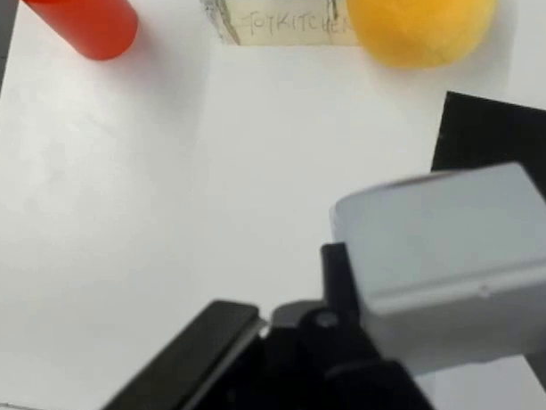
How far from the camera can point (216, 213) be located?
31.6 centimetres

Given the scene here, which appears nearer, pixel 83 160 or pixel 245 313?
pixel 245 313

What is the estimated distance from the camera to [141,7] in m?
0.323

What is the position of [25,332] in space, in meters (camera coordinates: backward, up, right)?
(-0.317, -0.060, -0.116)

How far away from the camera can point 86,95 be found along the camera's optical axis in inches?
12.72

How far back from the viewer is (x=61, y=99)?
0.324m

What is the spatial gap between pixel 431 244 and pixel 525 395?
21.0cm

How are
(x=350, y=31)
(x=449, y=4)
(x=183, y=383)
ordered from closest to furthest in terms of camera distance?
(x=183, y=383)
(x=449, y=4)
(x=350, y=31)

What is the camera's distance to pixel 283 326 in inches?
5.10

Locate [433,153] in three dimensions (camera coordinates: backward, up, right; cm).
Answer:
(-31.2, 2.5, 7.8)

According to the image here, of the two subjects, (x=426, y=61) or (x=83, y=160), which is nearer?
(x=426, y=61)

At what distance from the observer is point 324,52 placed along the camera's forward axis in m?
0.316

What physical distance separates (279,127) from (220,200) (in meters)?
0.045

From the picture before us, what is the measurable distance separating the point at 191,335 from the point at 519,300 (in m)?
0.066

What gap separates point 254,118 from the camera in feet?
1.041

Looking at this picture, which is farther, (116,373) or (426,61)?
(116,373)

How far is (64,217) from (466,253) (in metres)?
0.233

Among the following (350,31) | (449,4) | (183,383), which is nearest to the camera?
(183,383)

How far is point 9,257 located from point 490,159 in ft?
0.768

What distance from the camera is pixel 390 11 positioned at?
0.262m

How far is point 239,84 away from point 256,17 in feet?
0.108

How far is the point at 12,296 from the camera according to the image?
1.044 feet

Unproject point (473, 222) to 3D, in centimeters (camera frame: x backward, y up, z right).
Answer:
(-14.0, -0.4, 4.4)
